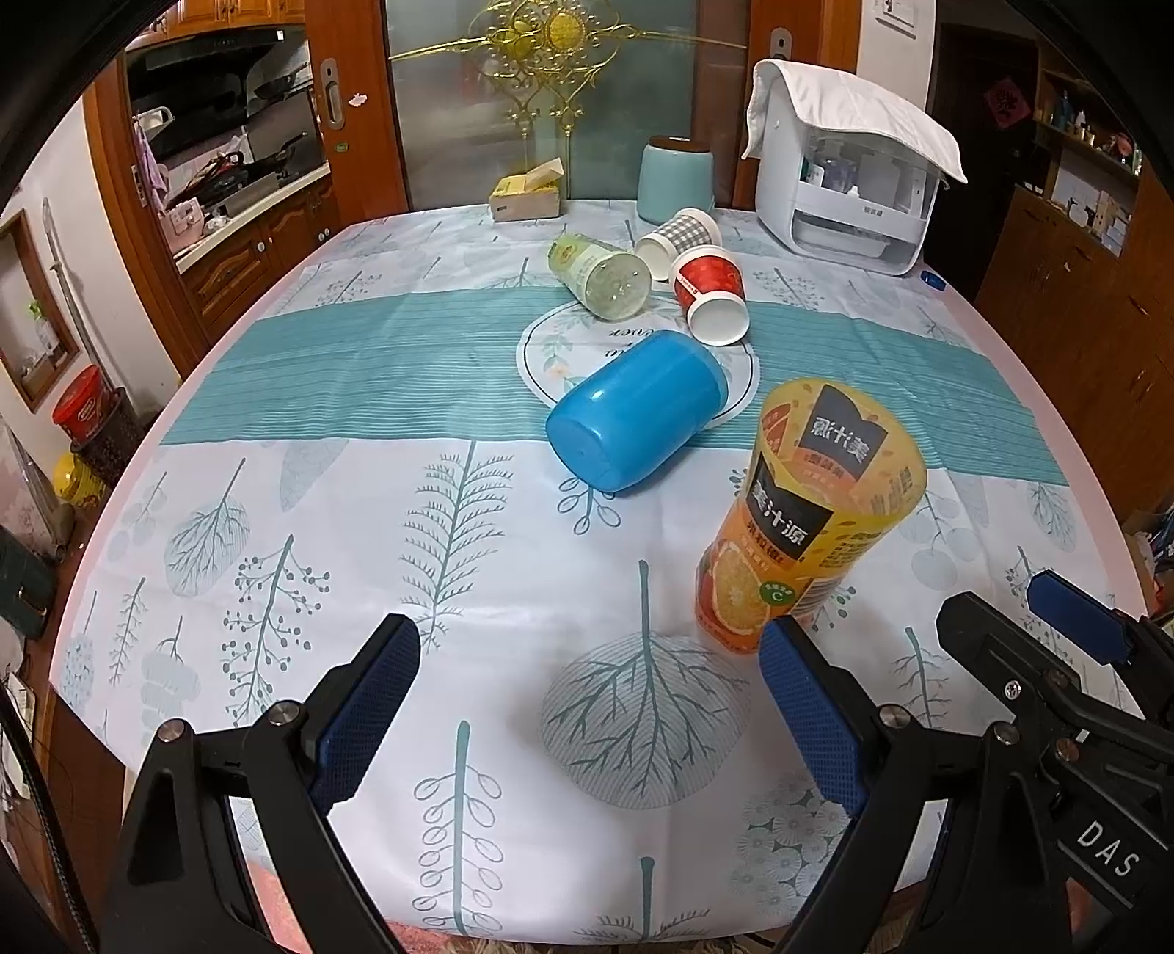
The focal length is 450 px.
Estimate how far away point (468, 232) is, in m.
0.556
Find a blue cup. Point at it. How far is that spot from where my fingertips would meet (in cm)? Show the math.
Where the fingertips would meet: pixel (583, 616), depth ≈ 13.1 cm
Blue cup: pixel (625, 419), depth ≈ 23.7 cm
Ahead = object depth − fingertip depth = 23.7 − 13.1 = 10.6 cm
Right of the fingertips ≈ 2.2 cm
Down from the fingertips ≈ -7.7 cm
Total distance = √(ahead² + right² + down²) = √(10.6² + 2.2² + (-7.7)²) = 13.3 cm
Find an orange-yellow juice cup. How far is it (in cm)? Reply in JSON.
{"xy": [837, 472], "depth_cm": 16.3}
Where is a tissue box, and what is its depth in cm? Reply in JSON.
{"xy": [532, 194], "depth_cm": 54.5}
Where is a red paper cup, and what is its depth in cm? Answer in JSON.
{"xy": [706, 279], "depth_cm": 33.6}
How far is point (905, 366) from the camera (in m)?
0.367
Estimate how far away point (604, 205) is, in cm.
62.3
